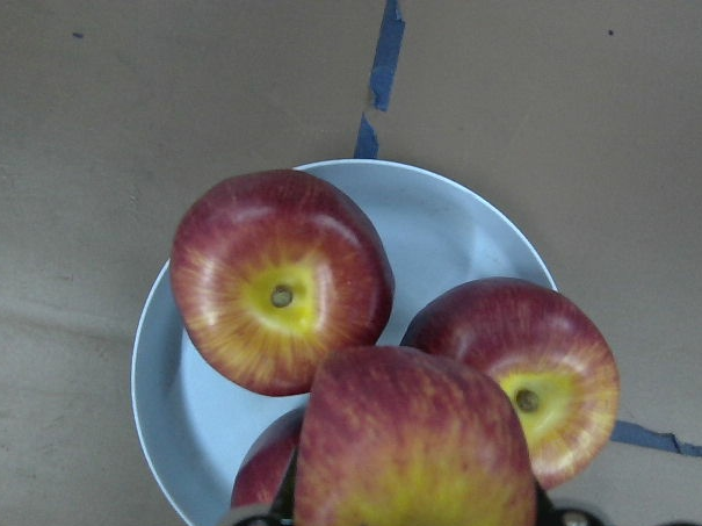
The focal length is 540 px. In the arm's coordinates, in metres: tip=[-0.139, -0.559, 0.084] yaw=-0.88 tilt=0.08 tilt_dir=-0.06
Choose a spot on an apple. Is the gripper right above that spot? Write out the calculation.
Apple: at (282, 279)
Spot straight below the gripper: (381, 402)
Gap right in the image: about -0.035 m
Gap up in the image: about 0.059 m
Image right, in the arm's axes = (cos(yaw), sin(yaw)) = (cos(-0.88), sin(-0.88)) = (0.637, -0.771)
Image up, in the arm's axes = (-sin(yaw), cos(yaw)) = (0.771, 0.637)
Move = gap right * image right + gap up * image up = -0.035 * (0.637, -0.771) + 0.059 * (0.771, 0.637) = (0.023, 0.065) m
New position = tip + move = (-0.139, -0.559) + (0.023, 0.065) = (-0.116, -0.494) m
Length of the move = sqrt(0.023^2 + 0.065^2) = 0.069 m
Lined up (within 0.02 m)? 0.069 >= 0.02, so no
